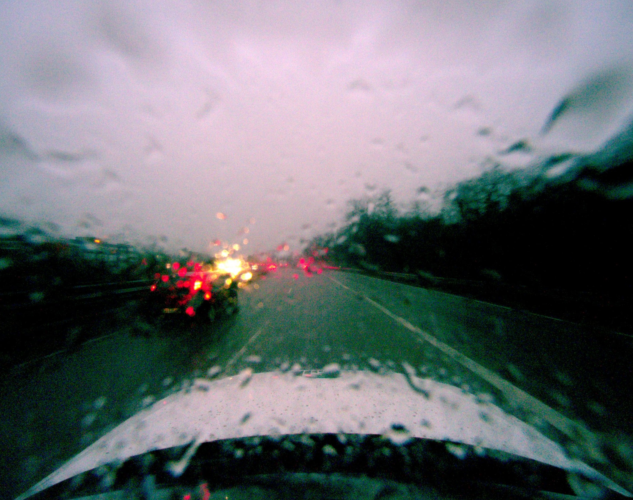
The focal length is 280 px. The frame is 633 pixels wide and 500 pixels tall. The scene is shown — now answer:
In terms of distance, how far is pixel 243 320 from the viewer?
7799mm

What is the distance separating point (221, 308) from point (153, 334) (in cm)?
287

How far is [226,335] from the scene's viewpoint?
623cm

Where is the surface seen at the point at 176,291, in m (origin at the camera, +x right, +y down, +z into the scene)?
(-3.09, 0.91, 6.05)

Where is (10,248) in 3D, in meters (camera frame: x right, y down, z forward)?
(-26.66, -0.13, 24.02)

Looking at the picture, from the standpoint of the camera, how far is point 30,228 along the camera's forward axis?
25.2m

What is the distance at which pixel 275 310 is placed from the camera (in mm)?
9429

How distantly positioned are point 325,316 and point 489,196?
163ft

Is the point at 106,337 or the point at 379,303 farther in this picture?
the point at 379,303

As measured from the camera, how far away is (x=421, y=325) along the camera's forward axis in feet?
22.2

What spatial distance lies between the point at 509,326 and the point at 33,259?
3509 cm

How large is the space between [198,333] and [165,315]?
39.8 inches

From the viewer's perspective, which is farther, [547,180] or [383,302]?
[547,180]

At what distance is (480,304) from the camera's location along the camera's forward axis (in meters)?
10.4

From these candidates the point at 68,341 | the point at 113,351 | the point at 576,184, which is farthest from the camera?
the point at 576,184

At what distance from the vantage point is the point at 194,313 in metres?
6.32

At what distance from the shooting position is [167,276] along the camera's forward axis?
19.3ft

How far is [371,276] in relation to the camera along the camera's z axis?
110 ft

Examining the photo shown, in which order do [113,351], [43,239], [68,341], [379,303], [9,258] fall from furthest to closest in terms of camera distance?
[43,239], [9,258], [379,303], [68,341], [113,351]

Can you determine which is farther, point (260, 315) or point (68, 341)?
point (260, 315)

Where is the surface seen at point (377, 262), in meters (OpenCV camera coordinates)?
(7.43, 1.58, 33.78)

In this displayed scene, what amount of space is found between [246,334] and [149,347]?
192 centimetres

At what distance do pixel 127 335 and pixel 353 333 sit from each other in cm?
474
